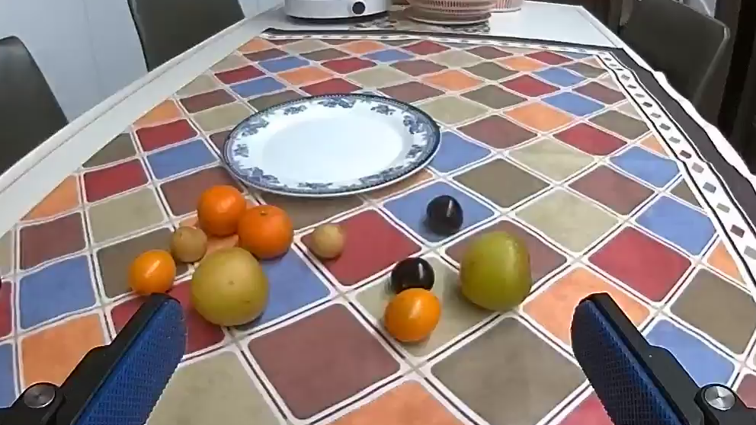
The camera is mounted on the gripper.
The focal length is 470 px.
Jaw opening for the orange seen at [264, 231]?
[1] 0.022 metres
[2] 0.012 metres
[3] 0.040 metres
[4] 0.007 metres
3
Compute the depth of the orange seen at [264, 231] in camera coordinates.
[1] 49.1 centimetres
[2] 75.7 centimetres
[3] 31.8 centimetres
3
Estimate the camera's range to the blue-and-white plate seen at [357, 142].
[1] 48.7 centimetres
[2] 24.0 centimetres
1
